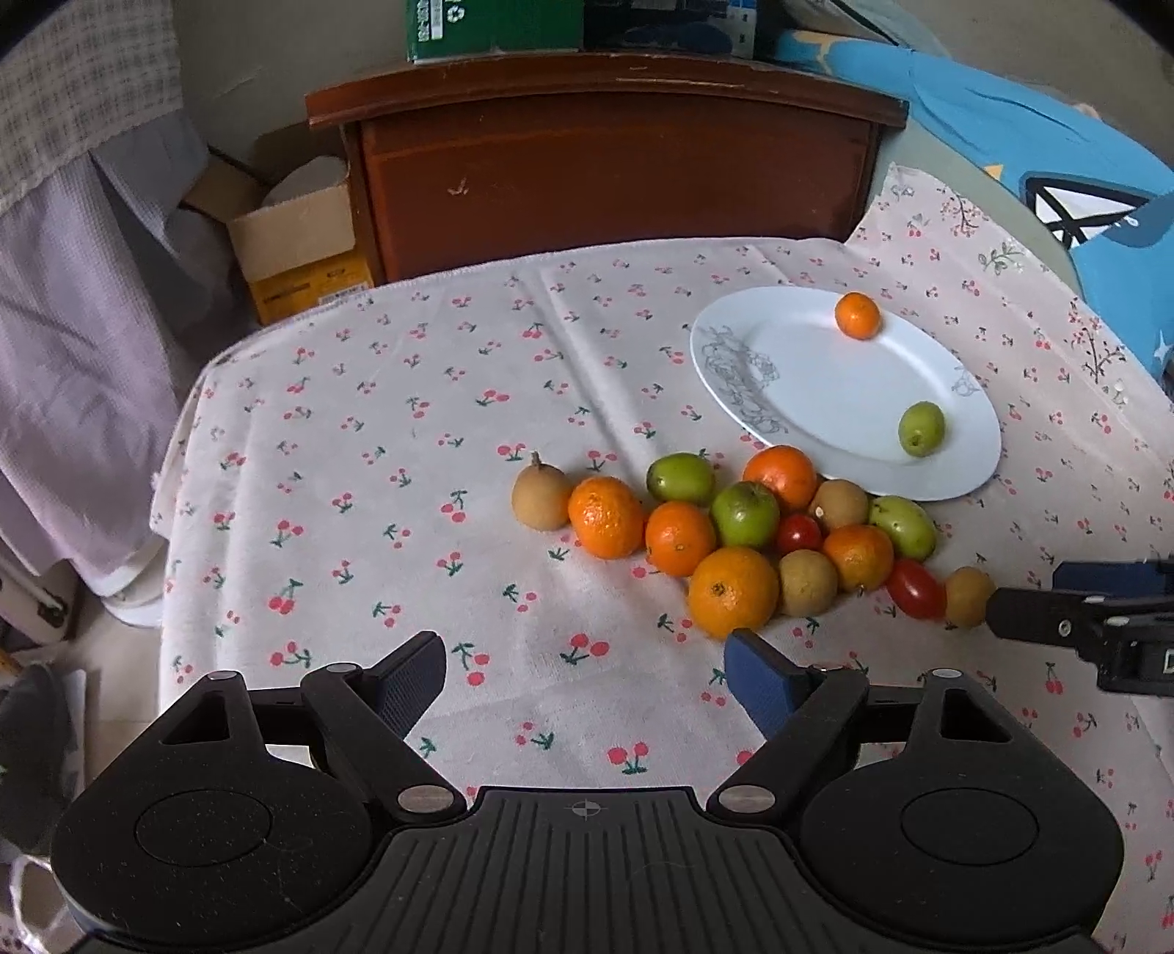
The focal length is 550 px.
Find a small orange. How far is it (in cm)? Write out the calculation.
Location: (605, 511)
Edges: (606, 476), (606, 558)
Span in pixels = 558 − 476 = 82 px
Real span ≈ 3.3 cm
Distance = focal length × real span / span in pixels = 550 × 3.3 / 82 = 22.1 cm
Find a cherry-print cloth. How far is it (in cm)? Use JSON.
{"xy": [344, 461], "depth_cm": 26.2}
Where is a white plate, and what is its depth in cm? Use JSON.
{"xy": [772, 356], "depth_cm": 32.0}
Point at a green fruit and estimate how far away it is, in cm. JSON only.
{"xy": [743, 511], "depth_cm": 21.3}
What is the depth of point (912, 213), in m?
0.381
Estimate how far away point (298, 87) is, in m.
0.494
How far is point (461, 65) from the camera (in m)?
0.257
